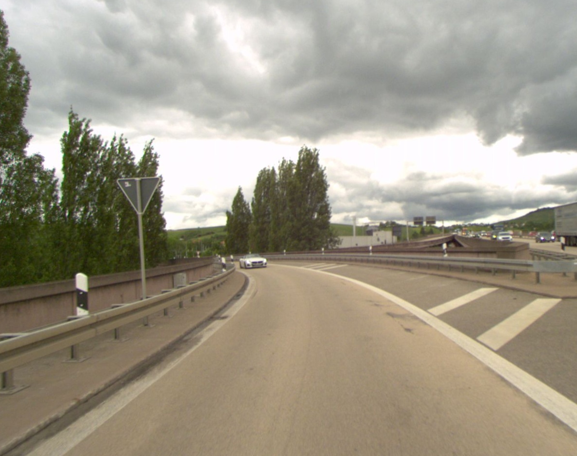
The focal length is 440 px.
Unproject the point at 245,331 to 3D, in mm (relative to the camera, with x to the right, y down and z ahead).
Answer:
(-817, 2157, 9241)

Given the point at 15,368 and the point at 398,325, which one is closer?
the point at 15,368

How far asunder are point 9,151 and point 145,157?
34.7 meters

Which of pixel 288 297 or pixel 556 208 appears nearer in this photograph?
pixel 288 297

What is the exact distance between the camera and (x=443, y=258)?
21728 mm

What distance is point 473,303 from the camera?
1124 cm

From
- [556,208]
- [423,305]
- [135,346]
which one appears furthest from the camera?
[556,208]

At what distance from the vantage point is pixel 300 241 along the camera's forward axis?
6698cm

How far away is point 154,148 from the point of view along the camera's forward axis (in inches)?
2304

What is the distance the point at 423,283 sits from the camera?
57.7 feet

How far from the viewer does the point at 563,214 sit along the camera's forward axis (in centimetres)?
4038

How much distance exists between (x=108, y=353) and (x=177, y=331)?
1.89 m

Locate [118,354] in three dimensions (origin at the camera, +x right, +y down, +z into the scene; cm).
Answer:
(-268, 206, 748)

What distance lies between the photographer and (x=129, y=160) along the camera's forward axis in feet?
156

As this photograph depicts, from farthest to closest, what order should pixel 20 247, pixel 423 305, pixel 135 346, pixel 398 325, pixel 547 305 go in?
pixel 20 247 > pixel 423 305 > pixel 547 305 > pixel 398 325 > pixel 135 346

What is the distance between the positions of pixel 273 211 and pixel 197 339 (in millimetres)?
68433

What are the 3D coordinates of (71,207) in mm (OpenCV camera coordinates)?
(-15324, -1370, 34237)

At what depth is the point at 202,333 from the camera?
940cm

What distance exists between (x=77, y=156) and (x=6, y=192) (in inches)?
444

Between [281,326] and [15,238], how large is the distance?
18926 mm

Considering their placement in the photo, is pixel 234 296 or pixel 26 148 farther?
pixel 26 148

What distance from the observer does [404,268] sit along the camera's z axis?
82.7 ft

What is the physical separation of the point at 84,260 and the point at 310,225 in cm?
3582
